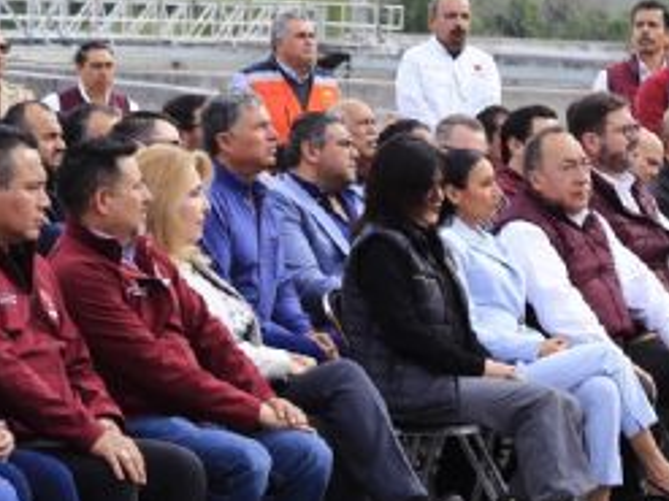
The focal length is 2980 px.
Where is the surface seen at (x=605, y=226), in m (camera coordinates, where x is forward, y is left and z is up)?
(11.68, -1.05, 0.09)

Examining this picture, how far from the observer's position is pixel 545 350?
1091 centimetres

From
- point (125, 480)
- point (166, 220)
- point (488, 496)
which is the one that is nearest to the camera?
point (125, 480)

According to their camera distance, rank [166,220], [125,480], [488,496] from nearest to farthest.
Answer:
[125,480] < [166,220] < [488,496]

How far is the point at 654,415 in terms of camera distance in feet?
36.5

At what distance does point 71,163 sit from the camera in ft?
29.1

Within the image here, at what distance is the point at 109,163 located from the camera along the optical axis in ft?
28.9

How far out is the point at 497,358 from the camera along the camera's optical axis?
1087 centimetres

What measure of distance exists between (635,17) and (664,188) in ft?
16.0

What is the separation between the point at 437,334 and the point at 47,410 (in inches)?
95.3

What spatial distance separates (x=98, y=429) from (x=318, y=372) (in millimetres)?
1386

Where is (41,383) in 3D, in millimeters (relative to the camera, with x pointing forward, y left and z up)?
(8229, 811, -368)

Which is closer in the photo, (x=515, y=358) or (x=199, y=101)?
(x=515, y=358)

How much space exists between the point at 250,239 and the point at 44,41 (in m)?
46.9

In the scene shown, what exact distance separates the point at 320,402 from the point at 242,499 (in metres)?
0.75

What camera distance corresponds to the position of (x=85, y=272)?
8842 millimetres

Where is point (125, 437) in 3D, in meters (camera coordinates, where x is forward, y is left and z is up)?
(8.36, 0.59, -0.53)

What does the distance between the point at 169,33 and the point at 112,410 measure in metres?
53.0

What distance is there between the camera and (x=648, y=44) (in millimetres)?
16956

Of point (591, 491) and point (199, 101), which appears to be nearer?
point (591, 491)

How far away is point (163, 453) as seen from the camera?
837 cm

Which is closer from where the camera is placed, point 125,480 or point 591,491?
point 125,480

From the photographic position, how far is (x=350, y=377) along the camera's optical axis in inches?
370
